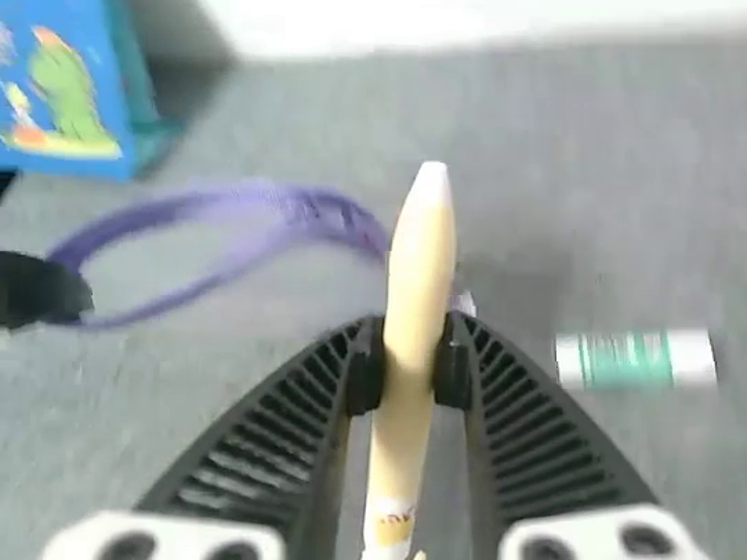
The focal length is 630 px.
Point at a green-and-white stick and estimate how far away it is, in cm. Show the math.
Pixel: (634, 360)
Opposite edges: (557, 363), (713, 356)
Size in the image = √((713 - 557)² + (363 - 356)²) = 156 px
Real size ≈ 8.3 cm
Depth = focal length · real size / size in the image = 630 · 8.3 / 156 = 33.5 cm
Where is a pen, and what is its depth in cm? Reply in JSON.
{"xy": [414, 298], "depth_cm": 11.8}
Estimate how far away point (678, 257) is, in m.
0.376
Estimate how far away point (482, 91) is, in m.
0.510
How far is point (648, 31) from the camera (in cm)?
46.9
